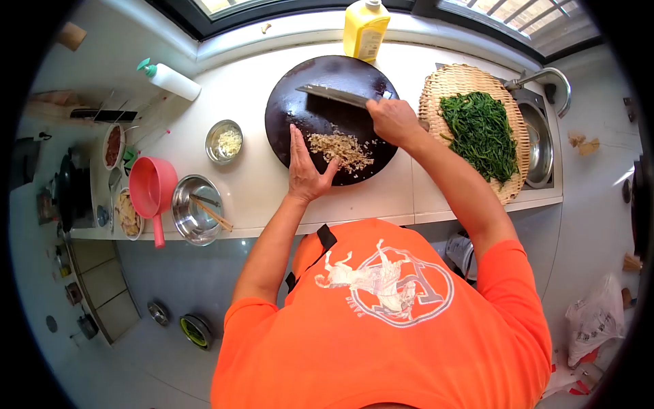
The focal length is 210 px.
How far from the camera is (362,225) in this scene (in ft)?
1.423

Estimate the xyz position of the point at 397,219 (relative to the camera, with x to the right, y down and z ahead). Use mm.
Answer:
(193, 31, 579)

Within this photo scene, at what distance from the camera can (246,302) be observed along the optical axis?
0.315 m

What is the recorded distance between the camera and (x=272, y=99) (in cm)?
49.2

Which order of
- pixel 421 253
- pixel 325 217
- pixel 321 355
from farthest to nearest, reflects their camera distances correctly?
pixel 325 217 > pixel 421 253 > pixel 321 355

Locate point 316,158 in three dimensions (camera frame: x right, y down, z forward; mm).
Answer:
(-33, -125, 513)

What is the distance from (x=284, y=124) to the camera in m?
0.499

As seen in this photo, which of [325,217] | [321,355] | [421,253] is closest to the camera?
[321,355]

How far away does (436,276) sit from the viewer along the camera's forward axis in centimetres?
25.8

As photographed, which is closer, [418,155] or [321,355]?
[321,355]

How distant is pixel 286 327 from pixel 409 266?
7.48 inches

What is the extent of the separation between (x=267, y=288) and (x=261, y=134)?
0.439m

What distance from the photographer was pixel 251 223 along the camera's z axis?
24.09 inches

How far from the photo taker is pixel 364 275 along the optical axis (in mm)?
294

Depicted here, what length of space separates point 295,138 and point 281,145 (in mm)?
78

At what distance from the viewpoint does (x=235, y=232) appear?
1.970 feet

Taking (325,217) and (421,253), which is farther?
(325,217)

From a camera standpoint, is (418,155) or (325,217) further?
(325,217)

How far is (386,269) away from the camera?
294 millimetres

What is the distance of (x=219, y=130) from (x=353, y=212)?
488 millimetres

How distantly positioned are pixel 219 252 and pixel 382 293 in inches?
61.57

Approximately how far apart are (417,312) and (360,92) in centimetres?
51.5

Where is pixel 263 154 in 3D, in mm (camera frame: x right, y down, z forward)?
(-196, -160, 590)
